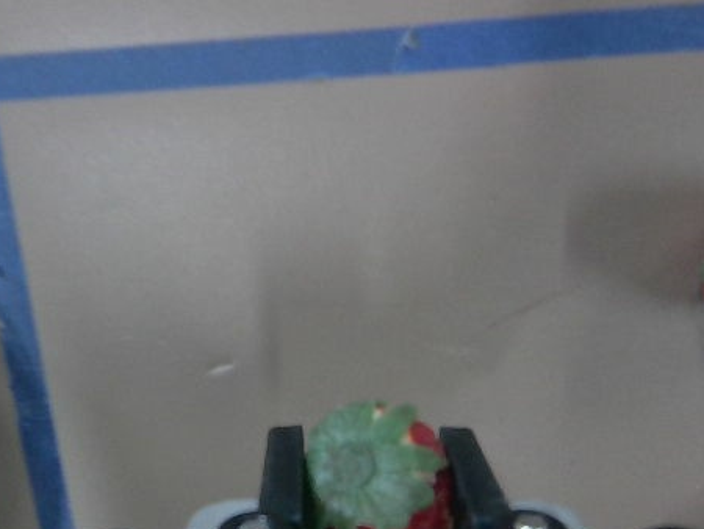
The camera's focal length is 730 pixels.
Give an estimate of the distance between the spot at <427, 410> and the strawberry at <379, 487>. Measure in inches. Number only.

2.3

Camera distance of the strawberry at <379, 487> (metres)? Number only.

0.133

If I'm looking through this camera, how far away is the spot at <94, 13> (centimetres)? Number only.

16.3

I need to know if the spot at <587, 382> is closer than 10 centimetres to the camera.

No

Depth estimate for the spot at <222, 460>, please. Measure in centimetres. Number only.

19.1

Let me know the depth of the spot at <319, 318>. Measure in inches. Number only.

7.2

